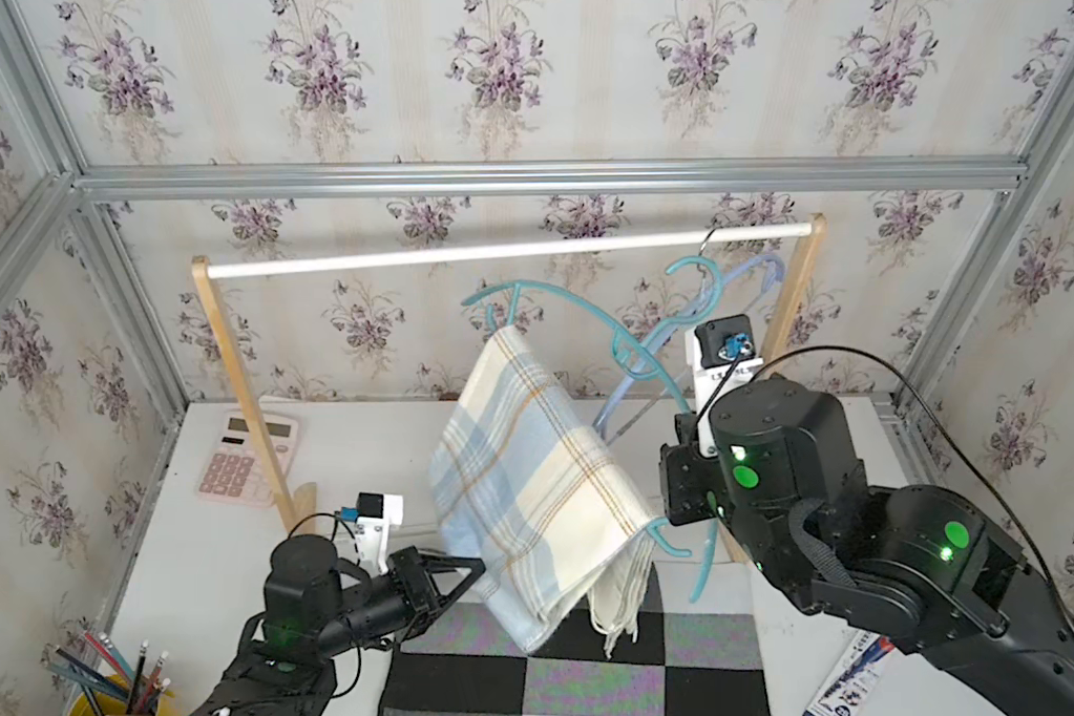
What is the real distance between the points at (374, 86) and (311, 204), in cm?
19.0
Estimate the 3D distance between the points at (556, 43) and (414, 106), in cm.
18.6
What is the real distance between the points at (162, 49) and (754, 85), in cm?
68.6
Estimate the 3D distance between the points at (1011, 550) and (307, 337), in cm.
101.0
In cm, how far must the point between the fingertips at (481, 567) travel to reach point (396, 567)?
11.0
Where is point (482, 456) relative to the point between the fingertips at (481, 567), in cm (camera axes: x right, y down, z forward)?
0.2, -11.6, -1.5
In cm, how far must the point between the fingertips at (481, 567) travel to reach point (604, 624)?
13.9
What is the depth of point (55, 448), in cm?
95.9
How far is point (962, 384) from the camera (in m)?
1.162
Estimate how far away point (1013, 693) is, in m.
0.411
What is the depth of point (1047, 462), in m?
0.993
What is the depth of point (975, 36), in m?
0.870
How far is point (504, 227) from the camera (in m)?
1.053
